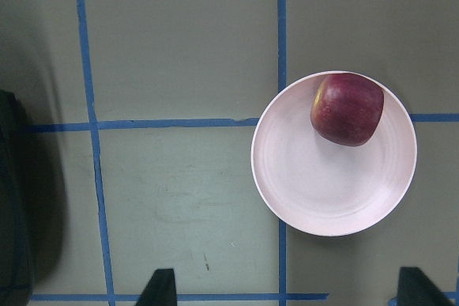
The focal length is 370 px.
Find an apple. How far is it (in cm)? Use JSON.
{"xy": [346, 111], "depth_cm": 37.9}
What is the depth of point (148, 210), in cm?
49.0
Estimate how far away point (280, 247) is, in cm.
49.6
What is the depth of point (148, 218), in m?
0.49
